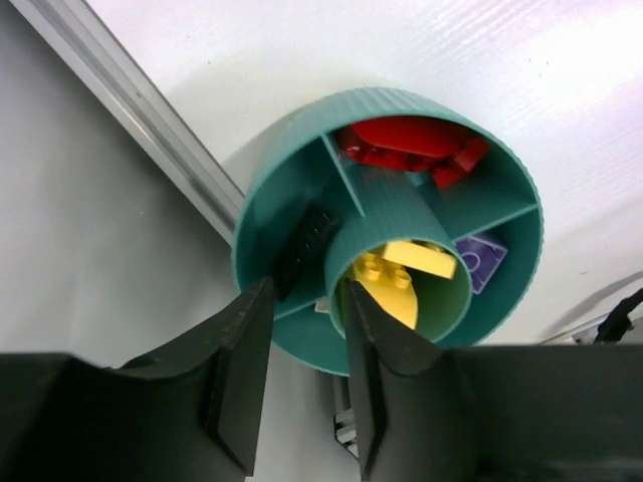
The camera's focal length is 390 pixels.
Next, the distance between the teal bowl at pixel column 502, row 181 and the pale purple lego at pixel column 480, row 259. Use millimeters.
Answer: 46 millimeters
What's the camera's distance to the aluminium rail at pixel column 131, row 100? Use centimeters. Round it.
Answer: 27 centimeters
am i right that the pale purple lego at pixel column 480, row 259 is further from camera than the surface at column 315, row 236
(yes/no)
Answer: yes
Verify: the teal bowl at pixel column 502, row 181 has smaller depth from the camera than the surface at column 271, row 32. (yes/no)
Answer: yes
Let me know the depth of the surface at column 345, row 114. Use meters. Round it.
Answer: 0.16 meters
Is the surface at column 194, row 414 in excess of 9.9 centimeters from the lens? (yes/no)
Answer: no
